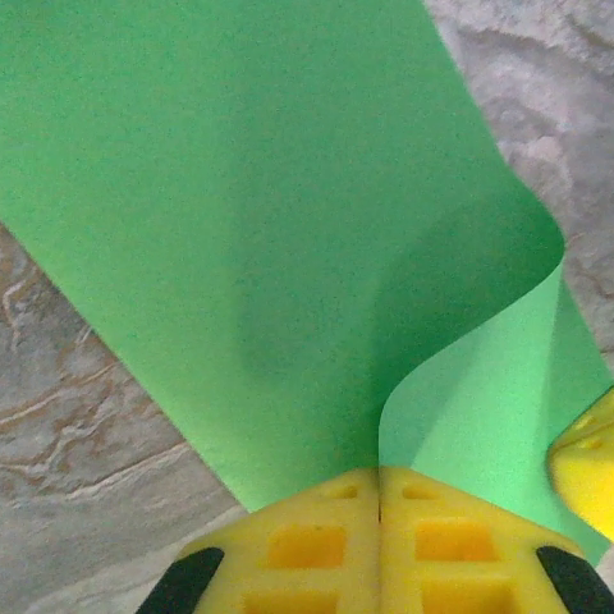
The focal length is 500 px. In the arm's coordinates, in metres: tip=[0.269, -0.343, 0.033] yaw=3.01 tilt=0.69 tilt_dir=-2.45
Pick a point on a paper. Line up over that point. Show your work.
Paper: at (265, 191)
Going straight down, the gripper lands at: (343, 476)
Error right in the image ≈ -0.018 m
Error up in the image ≈ 0.058 m
Image right, in the arm's axes = (cos(yaw), sin(yaw)) = (cos(3.01), sin(3.01)) = (-0.991, 0.131)
Image up, in the arm's axes = (-sin(yaw), cos(yaw)) = (-0.131, -0.991)
Move = error right · image right + error up · image up = -0.018 · (-0.991, 0.131) + 0.058 · (-0.131, -0.991) = (0.010, -0.060) m
New position = tip + move = (0.269, -0.343) + (0.010, -0.060) = (0.279, -0.403) m
Length of the move = √(0.010² + (-0.060)²) = 0.061 m
Lined up already (within 0.02 m)? 0.061 ≥ 0.02, so no
